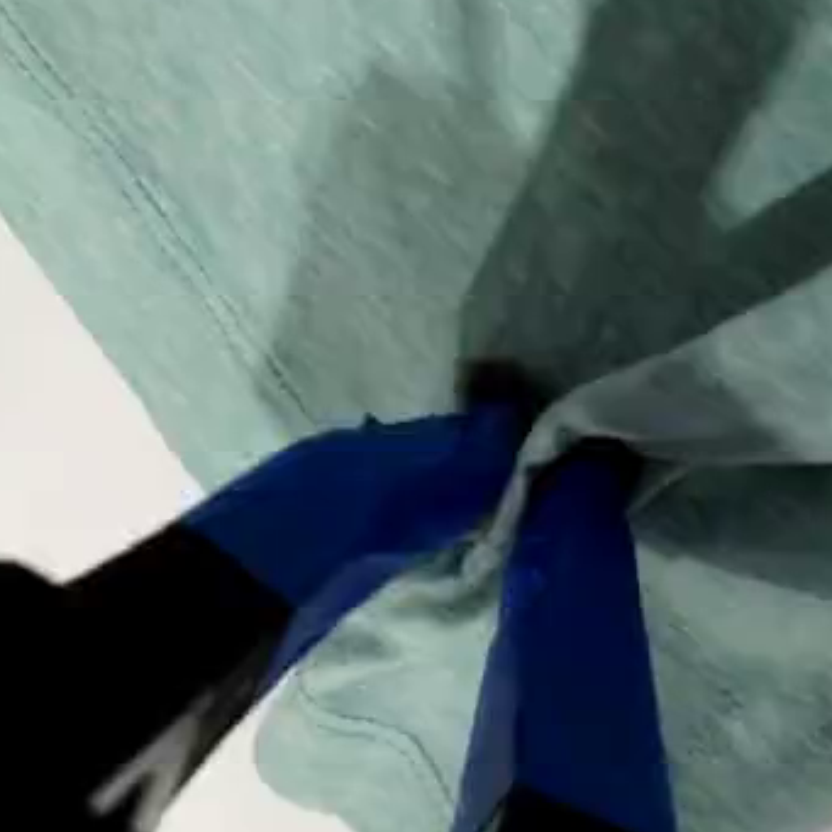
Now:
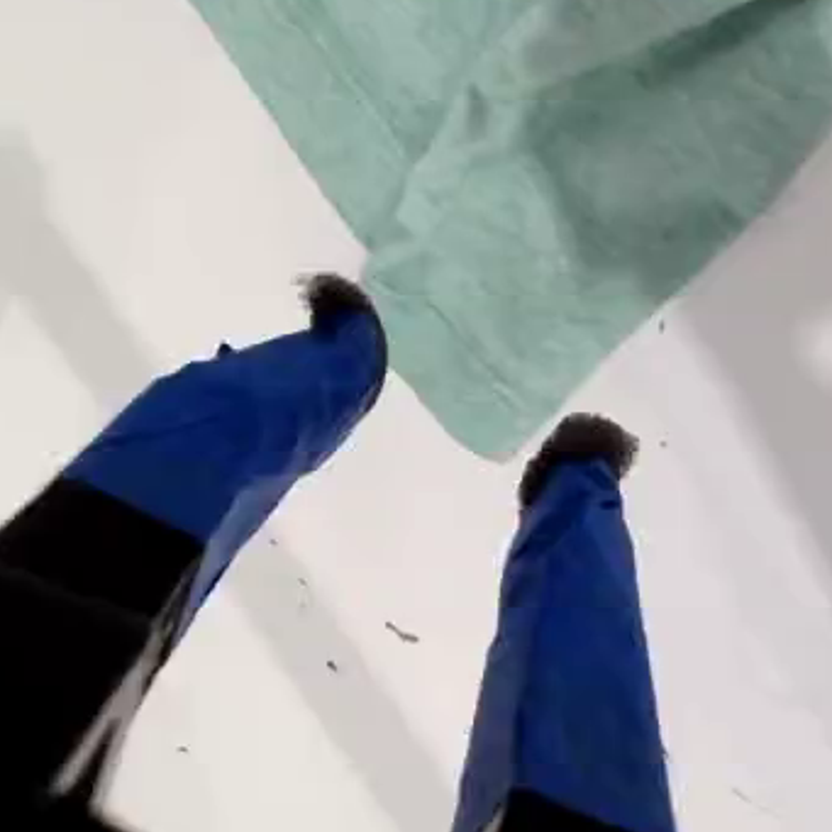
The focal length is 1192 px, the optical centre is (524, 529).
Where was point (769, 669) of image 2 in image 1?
out of view
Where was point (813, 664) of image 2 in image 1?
out of view
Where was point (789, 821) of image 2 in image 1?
out of view
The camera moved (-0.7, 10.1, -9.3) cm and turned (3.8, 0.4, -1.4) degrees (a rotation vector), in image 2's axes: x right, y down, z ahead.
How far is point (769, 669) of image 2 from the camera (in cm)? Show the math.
Match in image 1: out of view, so can't triangulate
Depth ≈ 28.1 cm
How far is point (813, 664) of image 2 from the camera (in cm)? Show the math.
Match in image 1: out of view, so can't triangulate
Depth ≈ 27.5 cm
